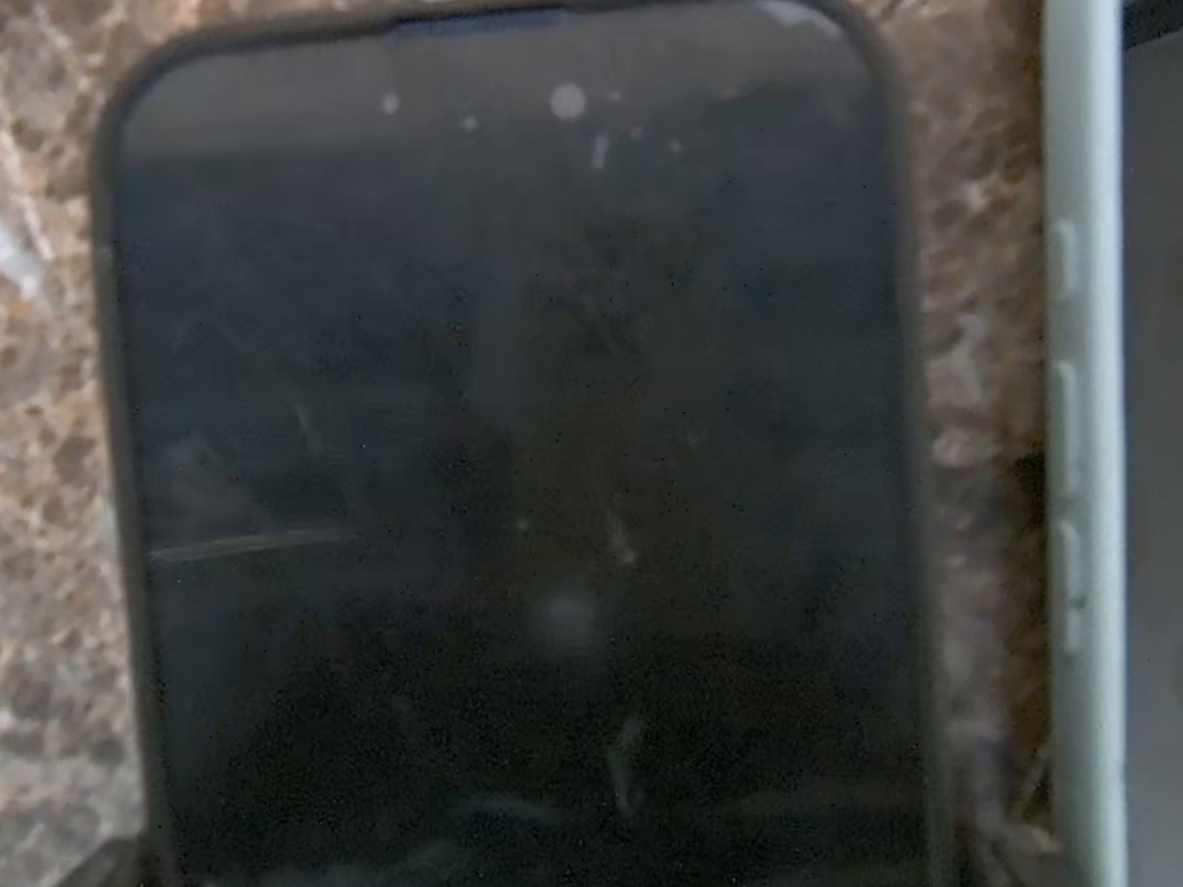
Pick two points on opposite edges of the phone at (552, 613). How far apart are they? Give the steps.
Physical span: about 7.1 cm
Edges: (136, 643), (925, 587)
Apparent span = sqrt((925 - 136)^2 + (643 - 587)^2) = 791 px
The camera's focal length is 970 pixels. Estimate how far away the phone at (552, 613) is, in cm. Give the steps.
Distance = focal length * physical span / apparent span = 970 * 7.1 / 791 = 8.7 cm
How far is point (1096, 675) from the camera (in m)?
0.085
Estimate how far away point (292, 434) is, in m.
0.087
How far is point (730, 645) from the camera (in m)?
0.086
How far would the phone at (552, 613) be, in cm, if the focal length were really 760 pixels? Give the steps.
Distance = focal length * physical span / apparent span = 760 * 7.1 / 791 = 6.8 cm
